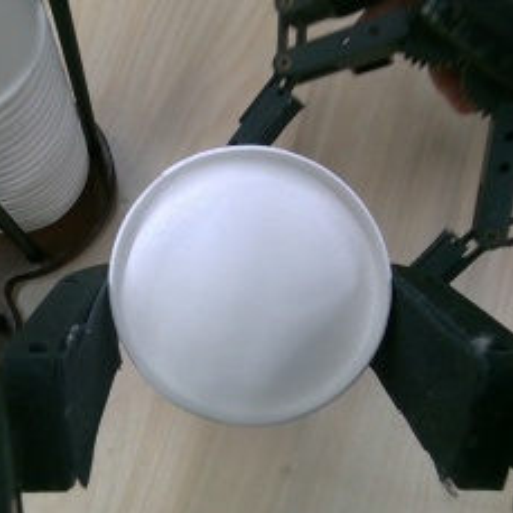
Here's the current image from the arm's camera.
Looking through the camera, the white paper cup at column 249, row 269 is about 9.0 centimeters away.
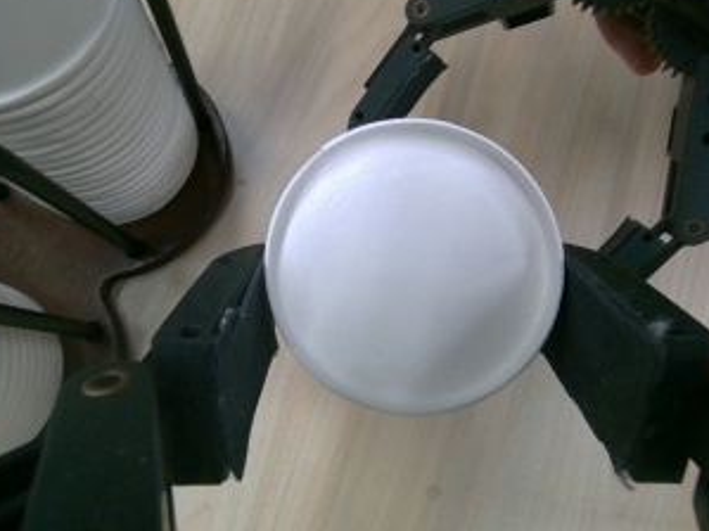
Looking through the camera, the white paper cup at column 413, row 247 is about 9.0 centimeters away.
